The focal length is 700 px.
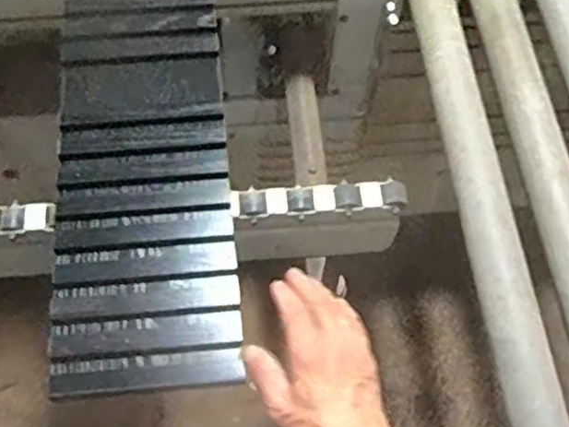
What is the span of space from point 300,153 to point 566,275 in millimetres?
472

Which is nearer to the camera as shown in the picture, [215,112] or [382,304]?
[215,112]

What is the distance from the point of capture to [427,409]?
1551mm

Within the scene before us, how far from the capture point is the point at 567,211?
0.753 meters

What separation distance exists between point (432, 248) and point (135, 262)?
1.166 m

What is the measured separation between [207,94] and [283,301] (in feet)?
0.983

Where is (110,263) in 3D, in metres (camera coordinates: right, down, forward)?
(-0.170, 0.049, 0.681)

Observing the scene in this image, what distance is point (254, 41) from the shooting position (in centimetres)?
120.4

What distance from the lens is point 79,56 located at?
0.798 m

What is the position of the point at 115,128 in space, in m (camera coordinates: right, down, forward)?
(-0.182, -0.091, 0.759)

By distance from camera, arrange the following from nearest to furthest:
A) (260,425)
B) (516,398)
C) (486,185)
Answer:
(516,398) < (486,185) < (260,425)

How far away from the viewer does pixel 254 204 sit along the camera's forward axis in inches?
28.90

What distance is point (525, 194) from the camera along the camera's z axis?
30.68 inches

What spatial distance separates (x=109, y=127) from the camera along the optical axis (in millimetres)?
760

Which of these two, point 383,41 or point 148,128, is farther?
point 383,41

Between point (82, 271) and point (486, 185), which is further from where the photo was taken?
point (486, 185)

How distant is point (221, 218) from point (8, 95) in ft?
2.085

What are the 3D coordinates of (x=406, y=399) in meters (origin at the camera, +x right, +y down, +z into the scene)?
(0.271, 0.415, 1.558)

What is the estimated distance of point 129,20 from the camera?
32.59 inches

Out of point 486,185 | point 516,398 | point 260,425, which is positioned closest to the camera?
point 516,398

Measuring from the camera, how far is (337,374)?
52.1 centimetres

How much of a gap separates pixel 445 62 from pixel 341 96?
1.295ft

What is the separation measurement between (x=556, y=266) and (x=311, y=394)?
343 millimetres
